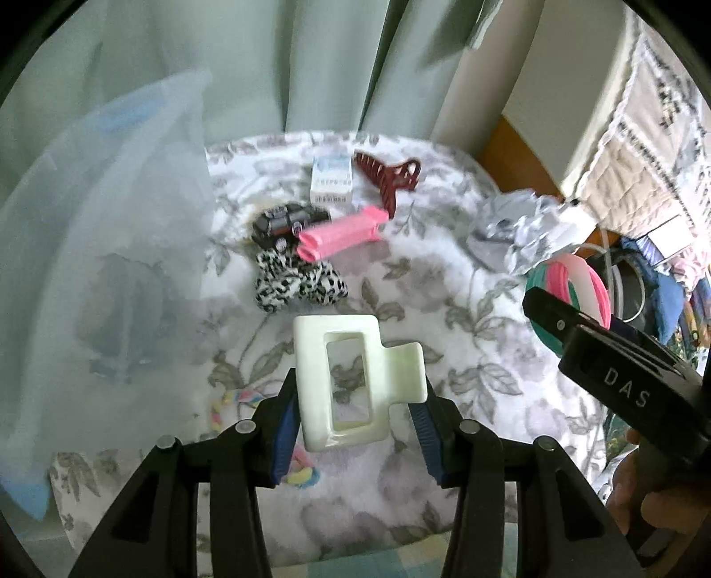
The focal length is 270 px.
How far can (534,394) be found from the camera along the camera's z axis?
215 mm

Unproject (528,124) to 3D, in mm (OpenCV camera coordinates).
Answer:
(237, -245, 251)

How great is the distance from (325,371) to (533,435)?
9.04 inches

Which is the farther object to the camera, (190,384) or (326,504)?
(190,384)

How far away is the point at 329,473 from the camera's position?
0.173m

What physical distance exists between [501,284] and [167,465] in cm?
31.4

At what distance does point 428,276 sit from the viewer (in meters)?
0.261

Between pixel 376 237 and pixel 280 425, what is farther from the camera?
pixel 376 237

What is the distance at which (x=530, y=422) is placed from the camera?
7.98 inches

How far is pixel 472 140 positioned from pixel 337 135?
22.6 centimetres

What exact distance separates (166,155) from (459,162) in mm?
403

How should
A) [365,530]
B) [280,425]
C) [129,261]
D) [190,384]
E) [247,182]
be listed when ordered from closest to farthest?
1. [280,425]
2. [129,261]
3. [365,530]
4. [190,384]
5. [247,182]

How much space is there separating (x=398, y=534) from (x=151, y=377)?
0.241 m

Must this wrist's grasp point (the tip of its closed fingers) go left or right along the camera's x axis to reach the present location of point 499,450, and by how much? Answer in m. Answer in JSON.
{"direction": "right", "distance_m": 0.043}

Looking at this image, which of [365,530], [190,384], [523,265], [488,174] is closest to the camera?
[365,530]

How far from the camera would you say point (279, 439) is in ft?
0.252

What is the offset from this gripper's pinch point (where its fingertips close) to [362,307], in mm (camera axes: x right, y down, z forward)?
(8, -33, 107)

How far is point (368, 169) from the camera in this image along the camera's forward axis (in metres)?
0.291

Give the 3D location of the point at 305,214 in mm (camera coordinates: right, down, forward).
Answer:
(-43, -82, 235)

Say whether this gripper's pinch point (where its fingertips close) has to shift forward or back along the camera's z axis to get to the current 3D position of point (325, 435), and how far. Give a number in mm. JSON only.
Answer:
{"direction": "back", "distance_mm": 42}

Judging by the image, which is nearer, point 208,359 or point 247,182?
point 208,359

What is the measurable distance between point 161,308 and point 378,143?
36.1 cm

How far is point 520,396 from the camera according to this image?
0.214 metres

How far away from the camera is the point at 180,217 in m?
0.190

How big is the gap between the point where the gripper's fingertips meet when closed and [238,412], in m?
0.114

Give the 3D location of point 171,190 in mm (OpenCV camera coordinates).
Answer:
(-137, -87, 160)

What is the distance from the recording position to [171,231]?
0.580 feet
